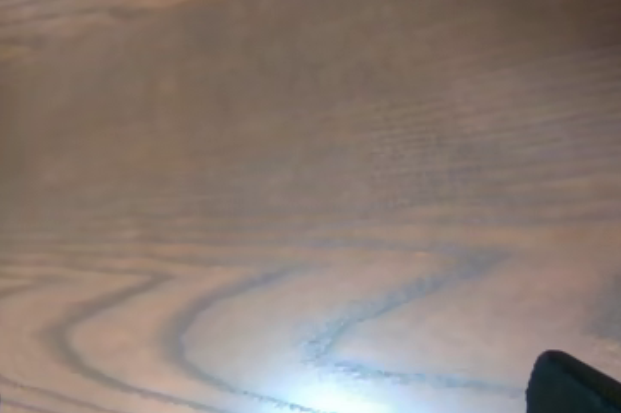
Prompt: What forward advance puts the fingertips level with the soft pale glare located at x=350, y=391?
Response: 14.8 centimetres

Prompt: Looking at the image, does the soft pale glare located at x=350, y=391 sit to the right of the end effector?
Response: yes

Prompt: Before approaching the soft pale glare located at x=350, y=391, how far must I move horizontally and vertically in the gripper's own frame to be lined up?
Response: right: 4.9 centimetres, then down: 14.7 centimetres

